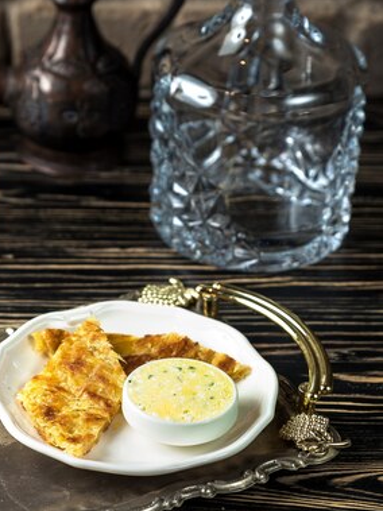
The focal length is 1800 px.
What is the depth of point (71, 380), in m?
0.977
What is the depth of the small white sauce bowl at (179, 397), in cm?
95.7
